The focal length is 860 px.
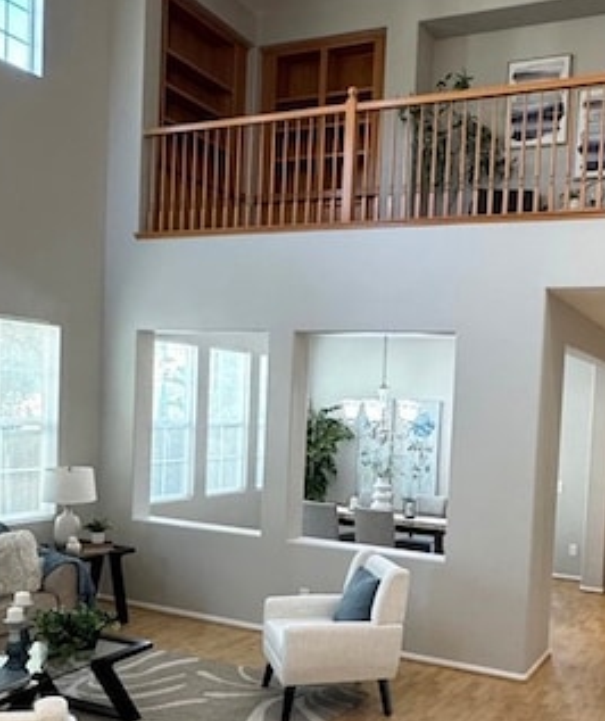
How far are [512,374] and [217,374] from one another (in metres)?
3.78

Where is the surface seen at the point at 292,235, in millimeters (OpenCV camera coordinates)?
(-40, -863, 6839)

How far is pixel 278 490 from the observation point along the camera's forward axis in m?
6.67

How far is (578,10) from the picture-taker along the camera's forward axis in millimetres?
8368

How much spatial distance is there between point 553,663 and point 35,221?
515cm

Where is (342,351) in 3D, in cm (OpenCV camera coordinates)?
(51, -4, 1057)

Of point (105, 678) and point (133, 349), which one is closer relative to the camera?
point (105, 678)

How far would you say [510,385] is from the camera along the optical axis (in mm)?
5711

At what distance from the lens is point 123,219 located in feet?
25.7

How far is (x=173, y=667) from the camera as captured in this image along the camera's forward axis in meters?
5.54

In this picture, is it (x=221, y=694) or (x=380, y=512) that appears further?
(x=380, y=512)

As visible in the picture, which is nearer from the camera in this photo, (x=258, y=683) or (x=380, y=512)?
(x=258, y=683)

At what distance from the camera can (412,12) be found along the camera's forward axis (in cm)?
888

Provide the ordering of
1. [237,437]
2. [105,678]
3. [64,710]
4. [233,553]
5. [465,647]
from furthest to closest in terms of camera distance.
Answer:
[237,437] → [233,553] → [465,647] → [105,678] → [64,710]

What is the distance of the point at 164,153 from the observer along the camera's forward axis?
7910mm

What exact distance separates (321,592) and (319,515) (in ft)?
3.17

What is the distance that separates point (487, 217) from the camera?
5.92m

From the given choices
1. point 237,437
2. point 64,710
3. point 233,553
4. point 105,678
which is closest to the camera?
point 64,710

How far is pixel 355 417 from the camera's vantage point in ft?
33.6

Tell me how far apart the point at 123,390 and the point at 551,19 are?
5203mm

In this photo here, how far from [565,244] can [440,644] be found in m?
2.83

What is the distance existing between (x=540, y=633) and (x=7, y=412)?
4.35 metres

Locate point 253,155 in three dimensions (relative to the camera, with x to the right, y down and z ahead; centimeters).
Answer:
(-39, -176, 856)
